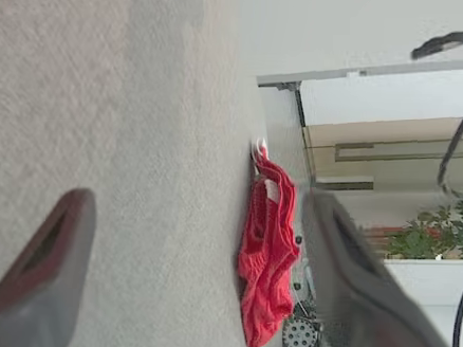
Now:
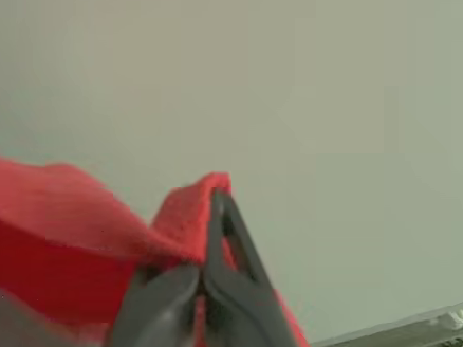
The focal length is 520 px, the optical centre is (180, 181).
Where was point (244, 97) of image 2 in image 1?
out of view
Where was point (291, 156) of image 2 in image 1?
out of view
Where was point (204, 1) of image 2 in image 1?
out of view
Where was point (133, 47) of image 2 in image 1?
out of view
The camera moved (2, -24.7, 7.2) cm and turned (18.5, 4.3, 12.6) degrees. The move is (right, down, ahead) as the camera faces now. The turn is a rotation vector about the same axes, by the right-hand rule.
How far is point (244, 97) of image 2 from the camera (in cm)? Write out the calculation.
In image 1: out of view, so can't triangulate
Depth by eye ≈ 59.8 cm
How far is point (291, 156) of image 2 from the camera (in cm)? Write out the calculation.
In image 1: out of view, so can't triangulate
Depth by eye ≈ 65.3 cm
